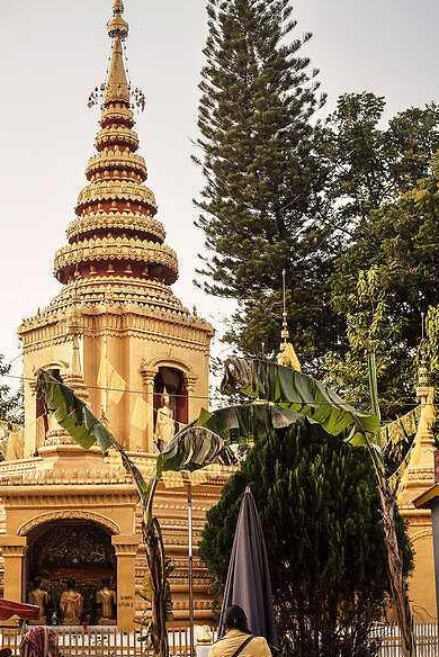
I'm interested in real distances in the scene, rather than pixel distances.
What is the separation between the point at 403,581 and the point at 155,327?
1767 centimetres

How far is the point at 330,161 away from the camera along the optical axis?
36.5m

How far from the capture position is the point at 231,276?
35.5 meters

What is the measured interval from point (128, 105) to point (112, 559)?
15.5m

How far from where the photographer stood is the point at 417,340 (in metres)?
29.3

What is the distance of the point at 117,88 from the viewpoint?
30.1 meters

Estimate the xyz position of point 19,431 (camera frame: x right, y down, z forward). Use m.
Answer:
(-4.96, 2.56, 25.95)

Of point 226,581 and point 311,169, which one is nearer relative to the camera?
point 226,581

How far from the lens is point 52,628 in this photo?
1215 centimetres

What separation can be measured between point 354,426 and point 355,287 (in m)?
21.0

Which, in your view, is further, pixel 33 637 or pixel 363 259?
pixel 363 259

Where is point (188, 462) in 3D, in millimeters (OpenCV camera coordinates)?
(-330, 1430, 11213)

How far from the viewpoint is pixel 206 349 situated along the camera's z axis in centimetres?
2751

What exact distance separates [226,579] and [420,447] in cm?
1432

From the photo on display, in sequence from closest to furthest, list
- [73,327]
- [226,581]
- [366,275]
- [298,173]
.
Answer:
1. [226,581]
2. [73,327]
3. [366,275]
4. [298,173]

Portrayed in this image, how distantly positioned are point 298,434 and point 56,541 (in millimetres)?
9575

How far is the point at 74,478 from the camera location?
17.8 m

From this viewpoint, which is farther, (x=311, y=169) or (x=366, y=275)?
(x=311, y=169)

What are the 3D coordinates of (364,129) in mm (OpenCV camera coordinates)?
(4834, -6666, 36224)

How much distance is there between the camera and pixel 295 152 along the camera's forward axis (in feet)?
119

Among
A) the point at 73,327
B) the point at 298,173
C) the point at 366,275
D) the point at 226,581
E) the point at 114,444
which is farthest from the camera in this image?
the point at 298,173

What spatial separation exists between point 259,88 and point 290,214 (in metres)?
4.49

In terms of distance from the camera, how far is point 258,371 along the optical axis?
9657 mm
